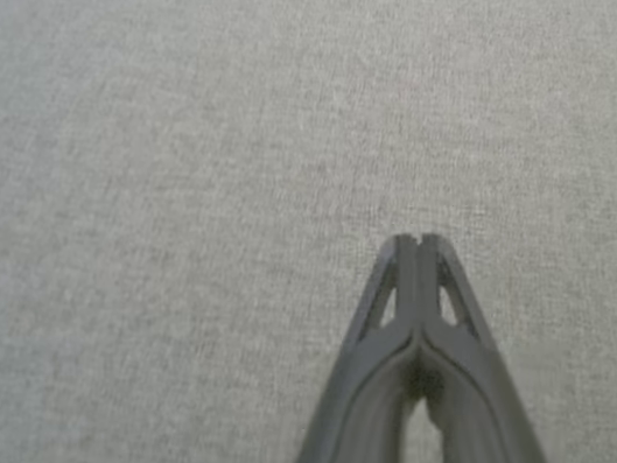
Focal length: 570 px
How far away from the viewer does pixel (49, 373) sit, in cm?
14.9 cm.
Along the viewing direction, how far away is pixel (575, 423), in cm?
13.5 cm.
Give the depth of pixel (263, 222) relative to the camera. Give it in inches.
6.6 in.
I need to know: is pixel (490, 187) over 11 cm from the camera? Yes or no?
Yes.
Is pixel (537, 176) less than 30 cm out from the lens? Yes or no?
Yes.
